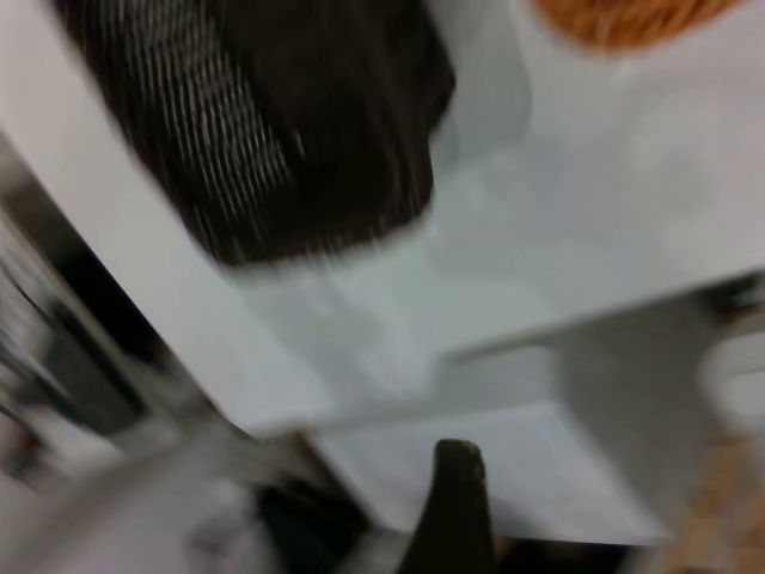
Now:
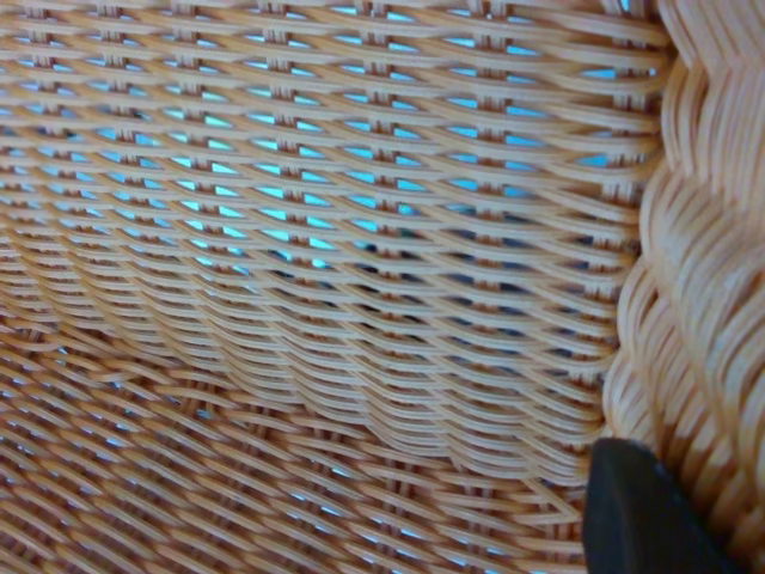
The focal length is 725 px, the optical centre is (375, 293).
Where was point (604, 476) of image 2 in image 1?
on the gripper
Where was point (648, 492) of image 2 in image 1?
on the gripper
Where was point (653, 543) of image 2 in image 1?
on the gripper
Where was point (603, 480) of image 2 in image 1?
on the gripper
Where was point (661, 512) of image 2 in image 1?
on the gripper
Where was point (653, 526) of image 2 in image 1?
on the gripper
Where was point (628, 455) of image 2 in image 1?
on the gripper
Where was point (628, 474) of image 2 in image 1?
on the gripper
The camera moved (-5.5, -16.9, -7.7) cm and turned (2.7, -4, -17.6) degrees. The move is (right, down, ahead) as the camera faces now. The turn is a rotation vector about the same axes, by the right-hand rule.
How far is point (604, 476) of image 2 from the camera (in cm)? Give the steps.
In image 1: it moves with the camera, so can't triangulate
Depth: about 11.2 cm
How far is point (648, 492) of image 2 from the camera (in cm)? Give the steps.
In image 1: it moves with the camera, so can't triangulate
Depth: about 10.4 cm
